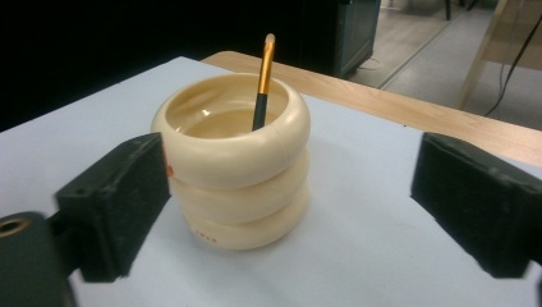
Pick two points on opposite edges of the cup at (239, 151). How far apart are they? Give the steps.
Physical size ≈ 12.6 cm
Endpoints: (216, 76), (268, 242)
Apparent size = √((268 − 216)² + (242 − 76)²) = 174 px
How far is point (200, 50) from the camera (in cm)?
132.2
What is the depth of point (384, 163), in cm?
26.7
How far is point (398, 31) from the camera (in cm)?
258.3
